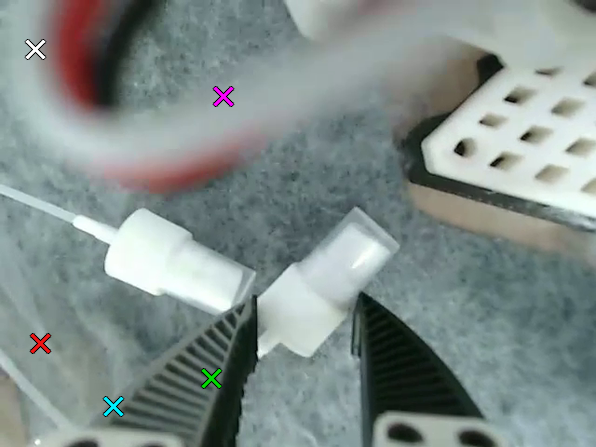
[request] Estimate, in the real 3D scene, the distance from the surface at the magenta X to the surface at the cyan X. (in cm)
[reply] Approximately 9 cm.
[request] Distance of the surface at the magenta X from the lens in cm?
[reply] Approximately 13 cm.
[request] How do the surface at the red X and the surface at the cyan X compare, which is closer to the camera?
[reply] The surface at the cyan X.
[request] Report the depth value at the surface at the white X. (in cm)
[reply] Approximately 13 cm.
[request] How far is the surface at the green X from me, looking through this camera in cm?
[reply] Approximately 9 cm.
